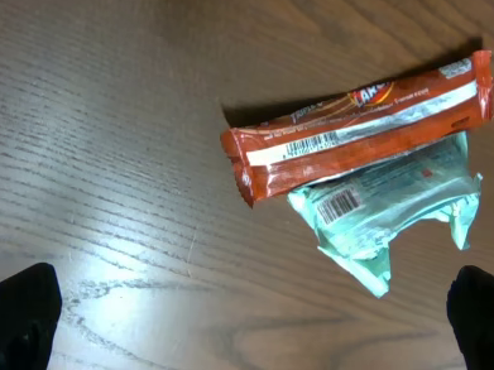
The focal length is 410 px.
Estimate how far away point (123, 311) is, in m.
0.273
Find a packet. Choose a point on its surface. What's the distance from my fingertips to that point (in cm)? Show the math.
Where the fingertips would meet: at (248, 288), depth ≈ 9.5 cm
Packet: at (359, 207), depth ≈ 24.5 cm
Ahead = object depth - fingertip depth = 24.5 - 9.5 = 15.0 cm
Right of the fingertips ≈ 6.5 cm
Down from the fingertips ≈ 0.5 cm
Straight-line distance = √(ahead² + right² + down²) = √(15.0² + 6.5² + 0.5²) = 16.4 cm
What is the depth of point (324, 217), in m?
0.254
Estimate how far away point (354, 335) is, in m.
0.325
